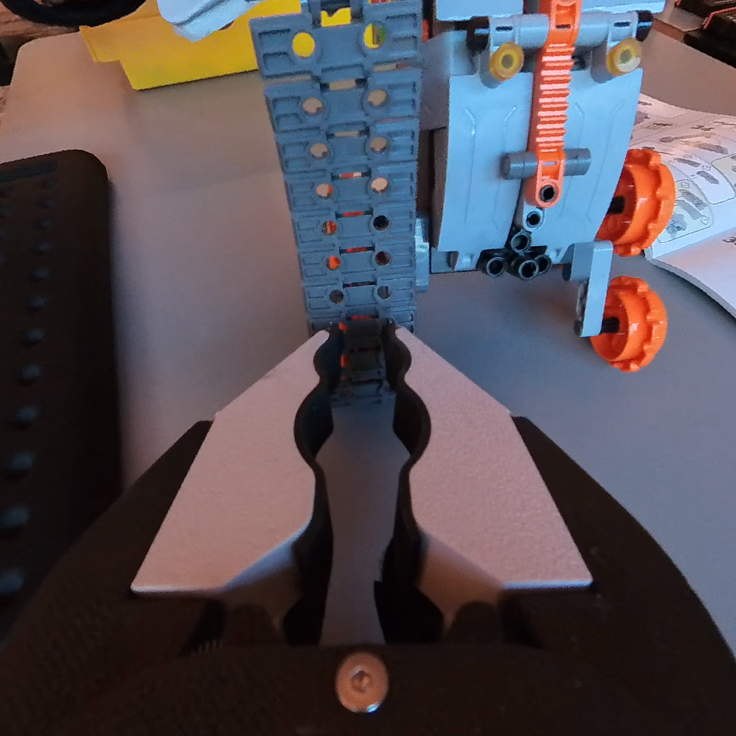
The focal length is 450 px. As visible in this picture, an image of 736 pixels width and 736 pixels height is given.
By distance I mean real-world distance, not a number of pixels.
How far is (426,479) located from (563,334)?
0.161 meters

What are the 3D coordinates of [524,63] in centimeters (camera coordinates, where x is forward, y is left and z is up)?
(12.8, -4.4, 8.6)

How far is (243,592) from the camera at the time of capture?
6.4cm

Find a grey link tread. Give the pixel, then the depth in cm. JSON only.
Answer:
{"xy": [344, 159], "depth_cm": 11.9}

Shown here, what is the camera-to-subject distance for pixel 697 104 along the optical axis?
337mm

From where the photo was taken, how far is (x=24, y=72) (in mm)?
420

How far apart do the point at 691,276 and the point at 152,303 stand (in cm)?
27.5

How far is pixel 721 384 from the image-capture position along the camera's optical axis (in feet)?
0.637

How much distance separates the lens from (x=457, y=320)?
22.2cm

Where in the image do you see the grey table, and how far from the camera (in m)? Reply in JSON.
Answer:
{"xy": [182, 211], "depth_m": 0.284}

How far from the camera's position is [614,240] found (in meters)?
0.177

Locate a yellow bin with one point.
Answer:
(182,49)

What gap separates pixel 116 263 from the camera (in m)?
0.257

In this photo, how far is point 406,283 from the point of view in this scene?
0.145m

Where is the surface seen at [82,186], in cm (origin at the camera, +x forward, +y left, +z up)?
(27.2, 17.3, 11.0)

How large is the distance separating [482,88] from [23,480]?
196 millimetres
